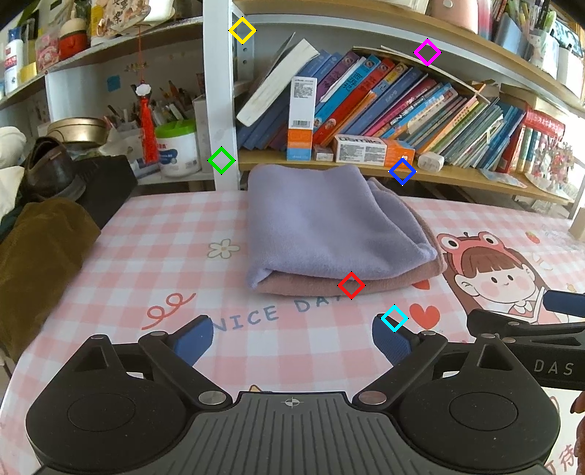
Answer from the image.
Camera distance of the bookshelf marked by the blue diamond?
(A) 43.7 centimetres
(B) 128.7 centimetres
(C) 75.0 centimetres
(A) 43.7 centimetres
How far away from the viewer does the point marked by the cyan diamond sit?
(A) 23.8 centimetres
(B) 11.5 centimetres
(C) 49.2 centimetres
(A) 23.8 centimetres
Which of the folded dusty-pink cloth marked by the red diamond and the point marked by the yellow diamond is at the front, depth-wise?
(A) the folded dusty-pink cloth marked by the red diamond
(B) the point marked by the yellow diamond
(A) the folded dusty-pink cloth marked by the red diamond
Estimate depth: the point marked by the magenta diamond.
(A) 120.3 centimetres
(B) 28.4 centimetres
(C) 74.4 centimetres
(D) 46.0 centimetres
(D) 46.0 centimetres
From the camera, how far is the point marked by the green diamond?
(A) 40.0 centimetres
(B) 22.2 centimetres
(A) 40.0 centimetres
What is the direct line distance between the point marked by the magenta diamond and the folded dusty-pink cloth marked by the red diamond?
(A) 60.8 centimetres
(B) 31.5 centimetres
(A) 60.8 centimetres
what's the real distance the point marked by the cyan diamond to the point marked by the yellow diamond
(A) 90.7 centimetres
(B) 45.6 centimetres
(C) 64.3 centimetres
(C) 64.3 centimetres
